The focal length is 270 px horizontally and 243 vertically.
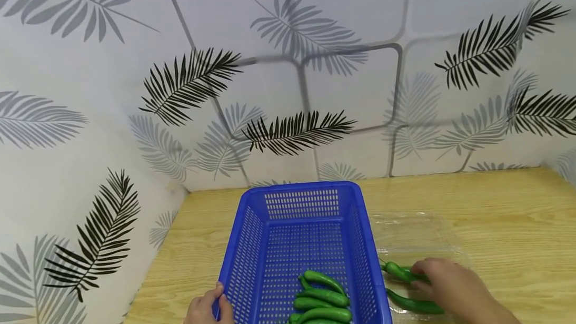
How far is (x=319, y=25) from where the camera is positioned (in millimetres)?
477

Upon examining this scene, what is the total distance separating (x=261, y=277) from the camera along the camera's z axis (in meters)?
0.548

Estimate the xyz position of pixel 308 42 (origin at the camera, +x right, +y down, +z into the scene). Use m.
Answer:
(0.036, -0.238, 0.499)

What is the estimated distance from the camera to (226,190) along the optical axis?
816 mm

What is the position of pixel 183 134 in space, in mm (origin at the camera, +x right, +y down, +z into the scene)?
(-242, -69, 642)

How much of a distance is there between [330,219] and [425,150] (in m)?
0.300

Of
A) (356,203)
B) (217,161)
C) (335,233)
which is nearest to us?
(356,203)

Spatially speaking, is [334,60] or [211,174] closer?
[334,60]

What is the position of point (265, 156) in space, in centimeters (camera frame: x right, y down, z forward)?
(-5.9, -1.6, 72.2)

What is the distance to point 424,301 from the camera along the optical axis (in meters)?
0.442

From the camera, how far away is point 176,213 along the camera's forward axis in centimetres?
74.9

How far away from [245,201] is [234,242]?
117mm

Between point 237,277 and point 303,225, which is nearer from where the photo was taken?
point 237,277

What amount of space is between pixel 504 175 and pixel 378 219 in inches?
14.79

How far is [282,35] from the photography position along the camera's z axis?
49.3 cm

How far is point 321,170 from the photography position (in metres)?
0.739

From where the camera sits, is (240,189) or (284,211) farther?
(240,189)

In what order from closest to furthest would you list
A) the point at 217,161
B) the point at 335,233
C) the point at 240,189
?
the point at 335,233
the point at 217,161
the point at 240,189

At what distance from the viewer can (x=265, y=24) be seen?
48.4cm

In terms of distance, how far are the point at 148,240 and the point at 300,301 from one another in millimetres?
373

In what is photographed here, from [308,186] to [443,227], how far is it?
31.1 cm

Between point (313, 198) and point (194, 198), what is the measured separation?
37.7 centimetres

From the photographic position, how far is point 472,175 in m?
0.700
